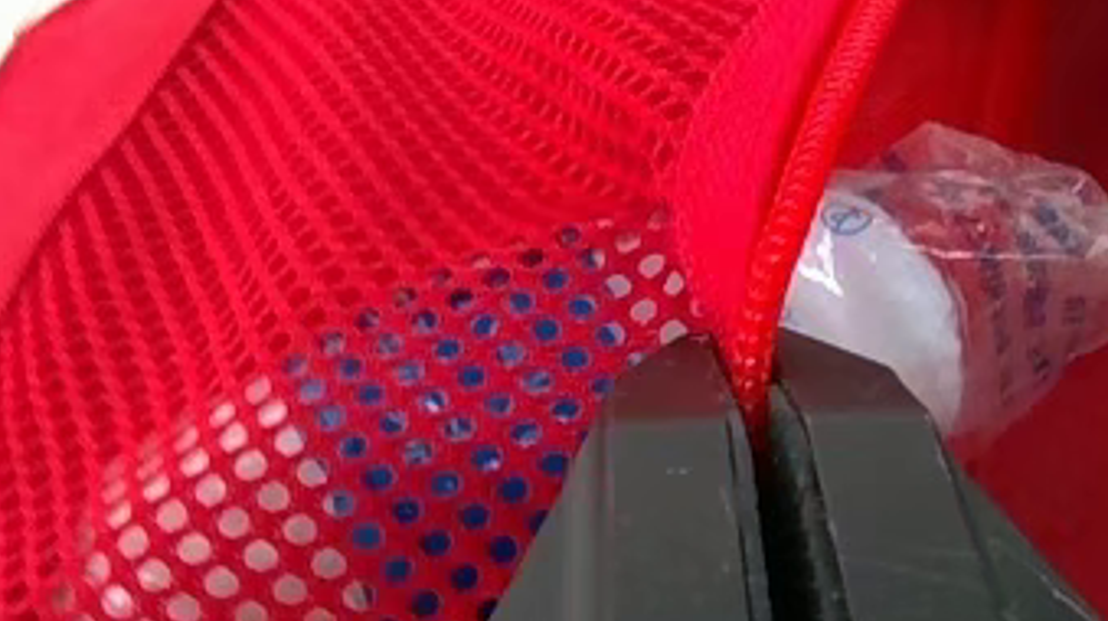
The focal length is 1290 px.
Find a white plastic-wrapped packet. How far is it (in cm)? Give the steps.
Pixel: (975, 266)
Edges: (992, 428), (1061, 166)
Apparent size = sqrt((1061 - 992)**2 + (428 - 166)**2) = 271 px
Real size ~ 2.8 cm
Depth = focal length * real size / apparent size = 1290 * 2.8 / 271 = 13.3 cm
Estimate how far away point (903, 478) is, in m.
0.069
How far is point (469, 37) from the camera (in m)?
0.166
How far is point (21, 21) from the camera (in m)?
0.231
